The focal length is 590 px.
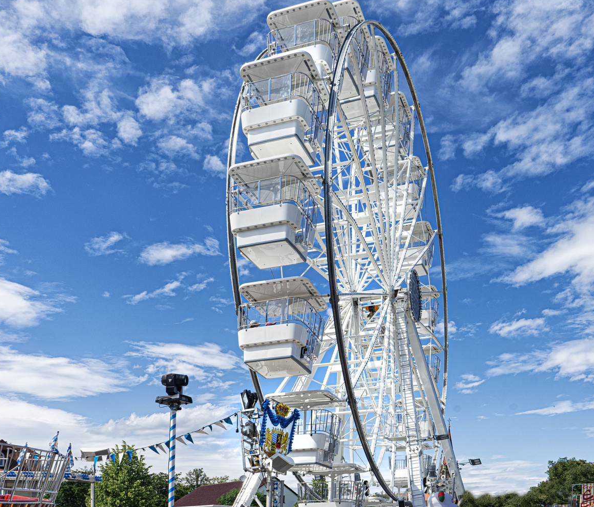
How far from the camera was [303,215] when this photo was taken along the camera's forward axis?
15206mm

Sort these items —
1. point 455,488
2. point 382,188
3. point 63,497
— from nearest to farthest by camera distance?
1. point 455,488
2. point 382,188
3. point 63,497

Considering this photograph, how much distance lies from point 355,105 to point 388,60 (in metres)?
4.18

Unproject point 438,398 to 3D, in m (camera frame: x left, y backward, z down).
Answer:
(-4.92, -20.49, 5.03)

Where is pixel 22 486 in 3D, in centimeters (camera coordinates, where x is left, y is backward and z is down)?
(402, -880, 342)

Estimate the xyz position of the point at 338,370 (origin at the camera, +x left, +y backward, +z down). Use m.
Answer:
(-1.30, -18.70, 3.68)

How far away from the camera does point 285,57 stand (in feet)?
52.1

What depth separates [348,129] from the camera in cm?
1814

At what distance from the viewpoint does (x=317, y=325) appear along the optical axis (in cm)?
1556

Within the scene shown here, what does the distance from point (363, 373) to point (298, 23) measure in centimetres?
1085

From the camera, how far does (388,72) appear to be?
22322 millimetres

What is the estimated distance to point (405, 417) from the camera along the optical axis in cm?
1788

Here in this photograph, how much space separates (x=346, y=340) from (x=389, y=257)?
3188mm

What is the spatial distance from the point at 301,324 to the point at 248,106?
622cm

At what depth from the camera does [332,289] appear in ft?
45.7

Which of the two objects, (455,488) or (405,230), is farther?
(405,230)

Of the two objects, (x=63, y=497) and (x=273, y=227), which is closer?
(x=273, y=227)

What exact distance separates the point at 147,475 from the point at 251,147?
868 inches

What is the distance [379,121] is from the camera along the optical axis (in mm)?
20908

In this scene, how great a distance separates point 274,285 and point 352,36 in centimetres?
774

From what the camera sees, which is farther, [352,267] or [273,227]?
[352,267]

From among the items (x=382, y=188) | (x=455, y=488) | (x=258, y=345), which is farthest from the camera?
(x=382, y=188)

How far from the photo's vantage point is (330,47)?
17187 mm
